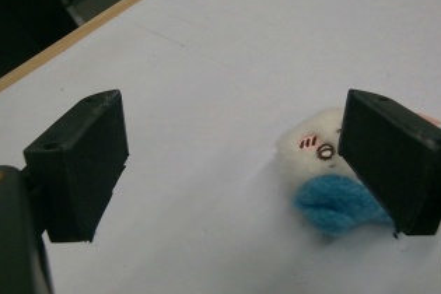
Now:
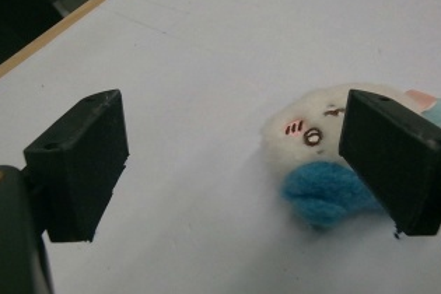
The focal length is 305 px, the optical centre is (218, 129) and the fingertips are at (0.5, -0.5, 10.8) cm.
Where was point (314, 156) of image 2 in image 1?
[326, 169]
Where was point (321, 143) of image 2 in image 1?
[333, 158]
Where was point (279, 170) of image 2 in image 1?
[292, 181]
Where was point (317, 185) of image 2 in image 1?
[328, 196]
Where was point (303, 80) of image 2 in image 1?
[315, 98]
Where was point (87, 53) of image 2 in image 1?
[106, 60]
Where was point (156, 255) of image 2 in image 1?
[166, 257]
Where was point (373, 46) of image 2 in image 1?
[382, 70]
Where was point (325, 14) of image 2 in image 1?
[338, 37]
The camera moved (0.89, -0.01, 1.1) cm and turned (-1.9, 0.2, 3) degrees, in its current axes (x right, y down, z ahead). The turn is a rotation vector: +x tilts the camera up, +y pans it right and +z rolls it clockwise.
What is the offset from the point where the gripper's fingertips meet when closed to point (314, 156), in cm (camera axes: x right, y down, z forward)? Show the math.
Match in image 1: (326, 169)
Lens distortion: small
With the camera's turn undone = (326, 169) rotated by (1.9, -0.2, -3) degrees = (326, 153)
Shift in x = 326 - 314 = 12 px
Pixels from centre = 326 - 218 = 108 px
Depth = (focal length × move right - pixels from centre × move ahead) / shift = (305 × 0.89 - 108 × 1.1) / 12 = (271.45 - 118.8) / 12 = 152.65 / 12 = 12.7 cm
Right of the camera = (x - centre x) × depth / focal length = (314 - 218) × 12.7 / 305 = 4.0 cm
Down from the camera = (y - centre y) × depth / focal length = (156 - 129) × 12.7 / 305 = 1.1 cm
Offset = (right, down, depth) - fingertips = (4.0, 1.1, 12.7) - (0.5, -0.5, 10.8) = (3.5, 1.6, 1.9) cm
Is that point where the fingertips would close? no
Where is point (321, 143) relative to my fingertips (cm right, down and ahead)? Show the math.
Match in image 1: (333, 158)
Lens distortion: small, but the point shifts too little to triangulate reliably
Depth by eye ≈ 12.1 cm
Right of the camera = (x - centre x) × depth / focal length = (321 - 218) × 12.1 / 305 = 4.1 cm
Down from the camera = (y - centre y) × depth / focal length = (143 - 129) × 12.1 / 305 = 0.6 cm
Offset = (right, down, depth) - fingertips = (4.1, 0.6, 12.1) - (0.5, -0.5, 10.8) = (3.6, 1.1, 1.3) cm
Is that point where the fingertips would close? maybe
